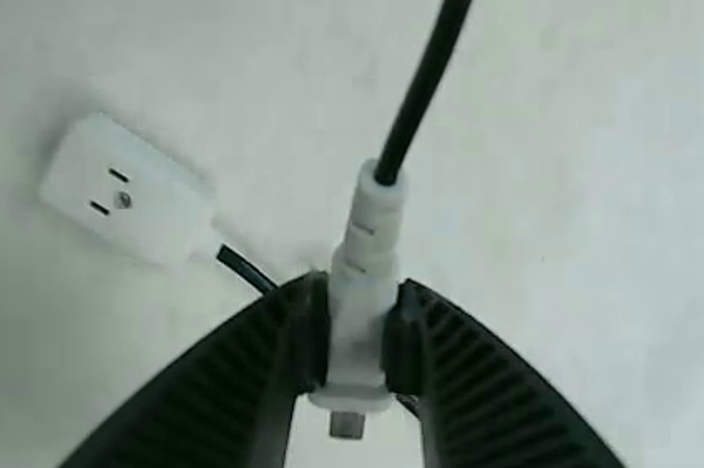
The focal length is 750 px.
[request] Is the small white plug seen at (122, 188) more than 6 centimetres in width? Return a boolean.
[reply] false
[request] What's your best estimate of how long the small white plug seen at (122, 188) is? Round it.
[reply] 6 centimetres
[request] What's the range from the camera to the small white plug seen at (122, 188)? Round it.
[reply] 23 centimetres
